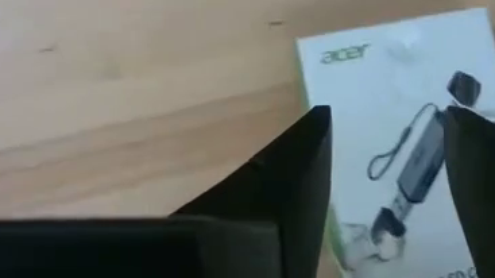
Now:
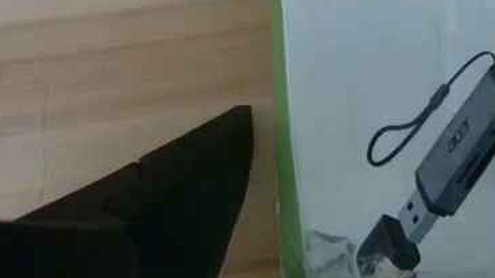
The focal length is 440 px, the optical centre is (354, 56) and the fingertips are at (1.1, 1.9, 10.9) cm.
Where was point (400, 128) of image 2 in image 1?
[384, 156]
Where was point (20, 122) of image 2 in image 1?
[153, 176]
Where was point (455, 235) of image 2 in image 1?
[426, 214]
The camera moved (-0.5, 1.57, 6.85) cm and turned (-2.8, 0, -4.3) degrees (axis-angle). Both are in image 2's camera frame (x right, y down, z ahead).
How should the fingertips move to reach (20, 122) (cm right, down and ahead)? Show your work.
In image 1: (153, 176)
Lens distortion: small
Without the rotation = (153, 176) rotated by (2.8, 0, 4.3) degrees = (148, 138)
Shift in x = 148 - 20 = 128 px
Pixels from centre = 148 - 354 = -206 px
Depth = (focal length · move right - pixels from centre · move ahead) / shift = (440 · (-0.5) - (-206) · 6.85) / 128 = (-220 - (-1411.1)) / 128 = 1191.1 / 128 = 9.3 cm
Right of the camera = (x - centre x) · depth / focal length = (20 - 354) · 9.3 / 440 = -7.1 cm
Down from the camera = (y - centre y) · depth / focal length = (122 - 56) · 9.3 / 440 = 1.4 cm
Offset = (right, down, depth) - fingertips = (-7.1, 1.4, 9.3) - (1.1, 1.9, 10.9) = (-8.2, -0.5, -1.6) cm
Between the fingers? no
